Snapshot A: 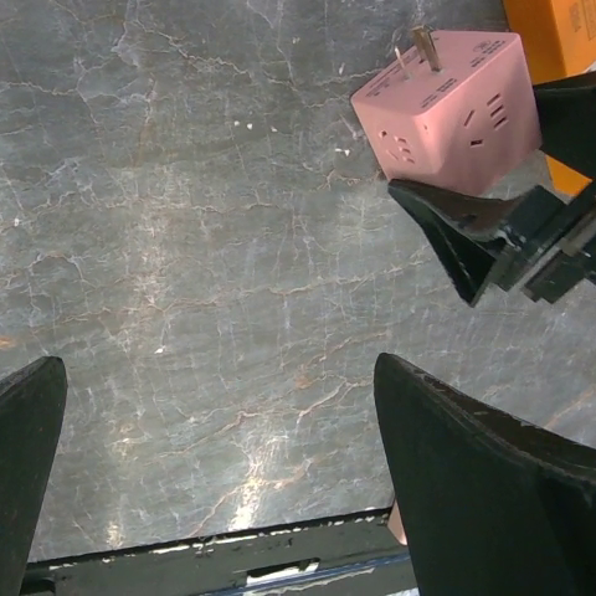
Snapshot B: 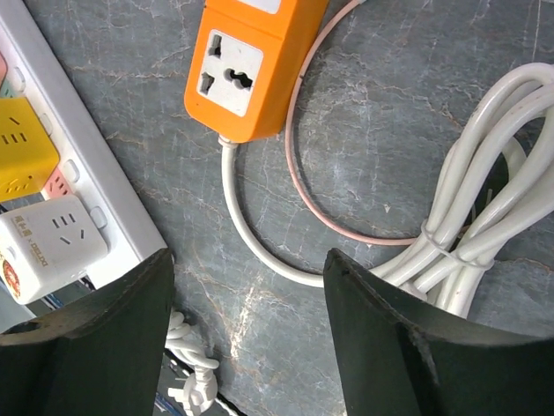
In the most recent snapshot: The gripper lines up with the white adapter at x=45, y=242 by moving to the left.
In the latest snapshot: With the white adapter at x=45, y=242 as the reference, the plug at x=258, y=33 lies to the right in the picture.
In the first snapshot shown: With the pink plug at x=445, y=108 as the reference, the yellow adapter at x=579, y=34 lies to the right in the picture.
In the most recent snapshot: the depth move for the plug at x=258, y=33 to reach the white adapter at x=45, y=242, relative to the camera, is farther
